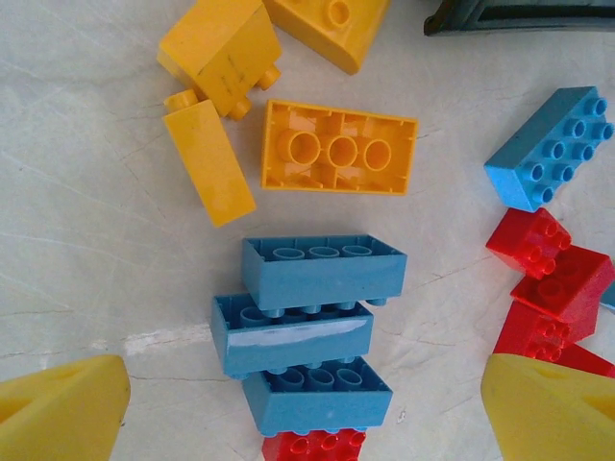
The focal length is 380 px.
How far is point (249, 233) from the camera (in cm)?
16.4
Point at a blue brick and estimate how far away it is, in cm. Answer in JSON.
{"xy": [281, 282], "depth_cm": 14.0}
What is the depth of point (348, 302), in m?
0.158
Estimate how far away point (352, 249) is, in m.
0.172
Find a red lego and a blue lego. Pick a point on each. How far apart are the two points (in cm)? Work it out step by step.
Red lego: at (528, 240), depth: about 20.1 cm
Blue lego: at (560, 136), depth: about 19.0 cm
Gap in the image plane: about 5.4 cm
Depth gap = 20.1 - 19.0 = 1.1 cm
Total distance = sqrt(gap in the image plane^2 + depth gap^2) = sqrt(5.4^2 + 1.1^2) = 5.5 cm
